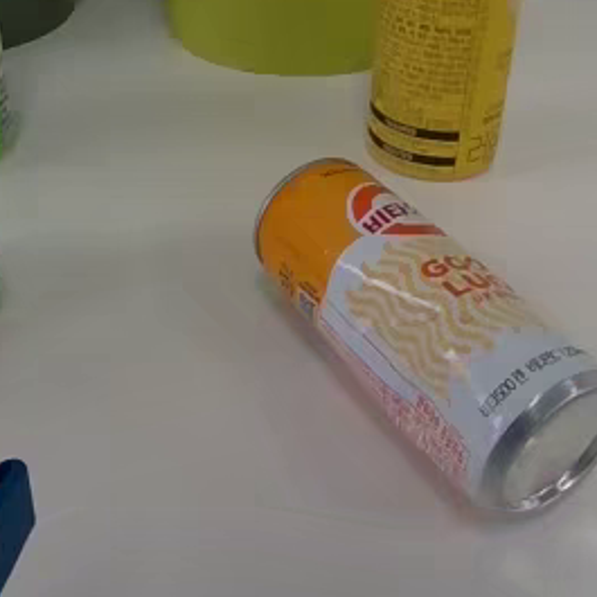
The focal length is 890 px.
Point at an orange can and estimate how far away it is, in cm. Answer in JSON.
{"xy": [499, 402], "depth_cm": 23.2}
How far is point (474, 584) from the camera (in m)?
0.238
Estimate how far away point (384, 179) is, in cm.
41.6
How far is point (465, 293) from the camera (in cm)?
25.7
